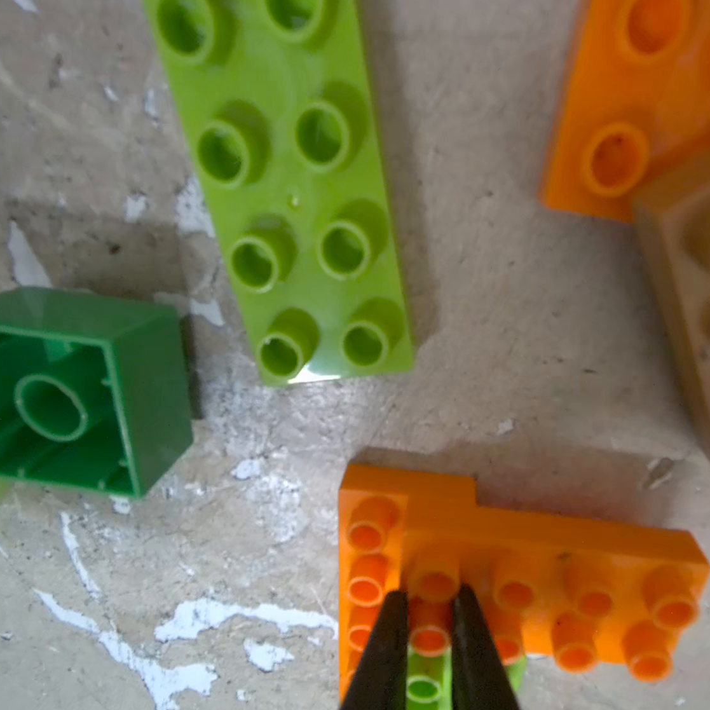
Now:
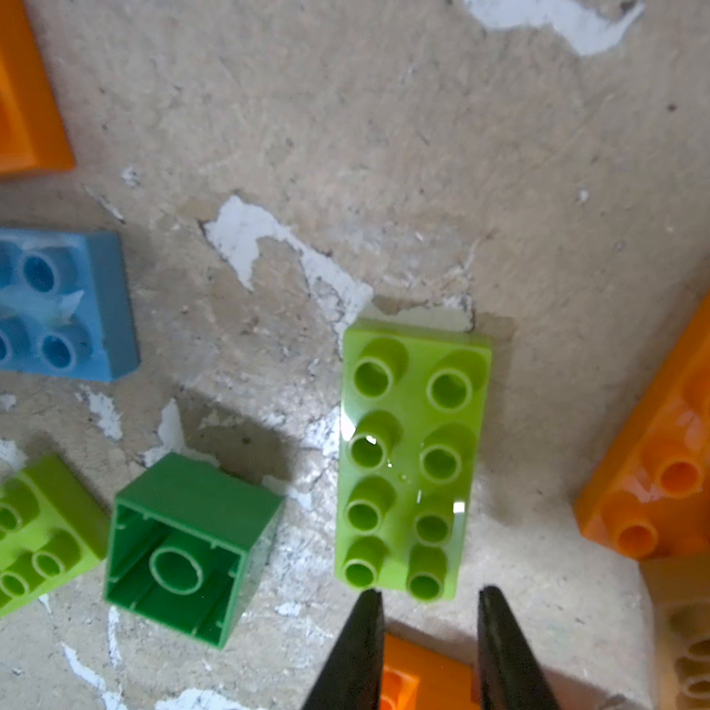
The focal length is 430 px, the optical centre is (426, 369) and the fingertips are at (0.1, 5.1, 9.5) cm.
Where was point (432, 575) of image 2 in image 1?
[368, 324]
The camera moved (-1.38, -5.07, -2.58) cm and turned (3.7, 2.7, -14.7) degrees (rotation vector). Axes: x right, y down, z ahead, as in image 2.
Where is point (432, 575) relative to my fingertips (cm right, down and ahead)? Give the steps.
Same point in image 1: (368, 324)
Lens distortion: small
With the camera's turn undone = (368, 324) rotated by (-3.7, -2.7, 14.7) degrees = (358, 336)
Shift in y = 336 - 575 = -239 px
Pixels from centre = 336 - 369 = -33 px
Depth = (focal length · move down - pixels from centre · move ahead) / shift = (430 · (-5.07) - (-33) · (-2.58)) / (-239) = (-2180.1 - 85.14) / (-239) = -2265.24 / (-239) = 9.5 cm
Right of the camera ≈ 0.1 cm
Down from the camera ≈ 4.2 cm
From the fingertips = (right, down, depth) - fingertips = (0.1, 4.2, 9.5) - (0.1, 5.1, 9.5) = (0.0, -0.9, 0.0) cm
Between the fingers? yes
